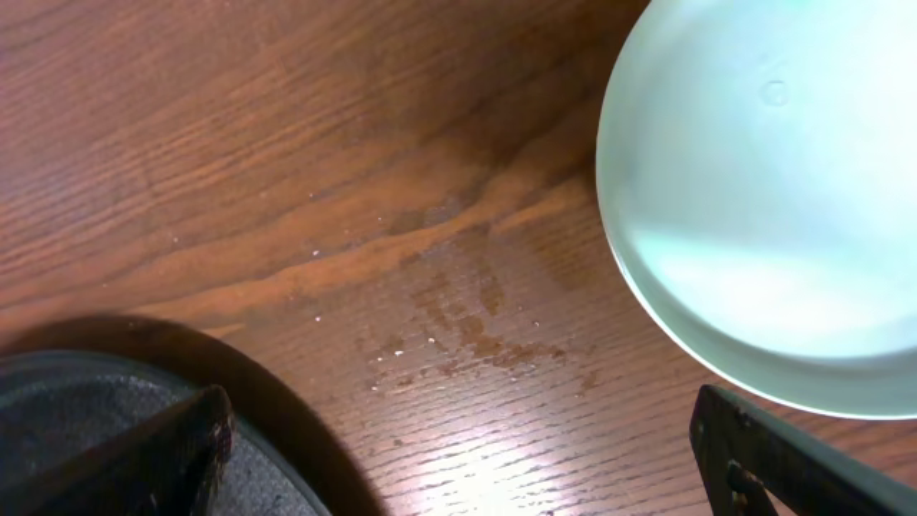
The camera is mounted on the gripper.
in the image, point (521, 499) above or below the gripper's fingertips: Below.
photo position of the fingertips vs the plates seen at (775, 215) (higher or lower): Lower.
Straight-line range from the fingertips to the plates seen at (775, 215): 17.1 cm.
